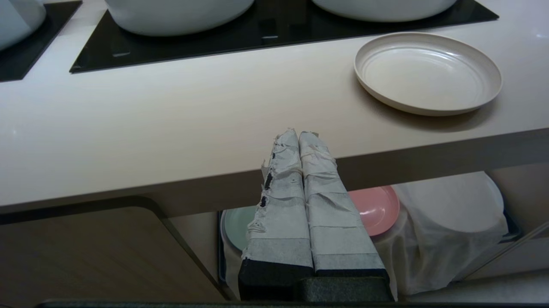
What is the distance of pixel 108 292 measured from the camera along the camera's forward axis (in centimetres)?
53.4

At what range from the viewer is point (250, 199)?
1.194 ft

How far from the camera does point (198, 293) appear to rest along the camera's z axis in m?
0.619

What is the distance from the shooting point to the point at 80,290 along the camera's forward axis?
51.5cm

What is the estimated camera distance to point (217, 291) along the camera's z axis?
63.4 cm

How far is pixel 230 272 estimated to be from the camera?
0.661 meters
